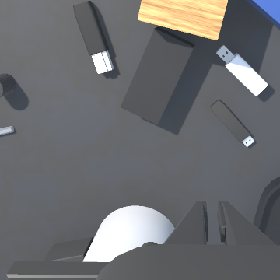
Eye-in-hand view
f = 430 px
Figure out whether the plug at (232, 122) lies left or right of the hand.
Right

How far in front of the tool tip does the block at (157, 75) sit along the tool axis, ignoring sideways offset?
~17.8 cm

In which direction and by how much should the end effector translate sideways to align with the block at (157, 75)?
Left by 3.0 cm

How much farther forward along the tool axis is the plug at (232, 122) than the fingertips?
~19.2 cm

